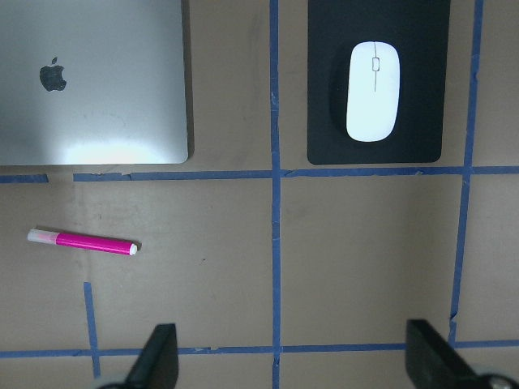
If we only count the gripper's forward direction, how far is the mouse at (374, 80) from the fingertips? Around 279 mm
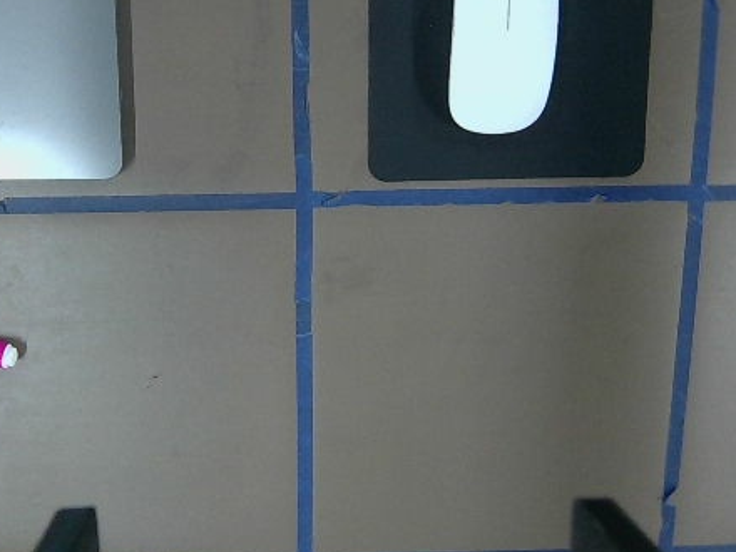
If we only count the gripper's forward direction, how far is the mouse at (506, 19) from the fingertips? Around 280 mm
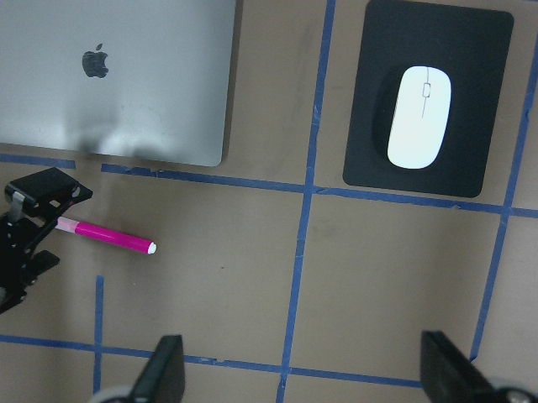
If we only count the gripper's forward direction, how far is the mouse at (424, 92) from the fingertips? Around 276 mm
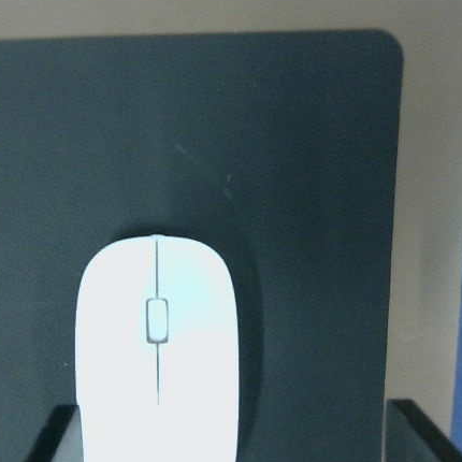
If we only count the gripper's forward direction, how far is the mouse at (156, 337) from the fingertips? Around 14 mm
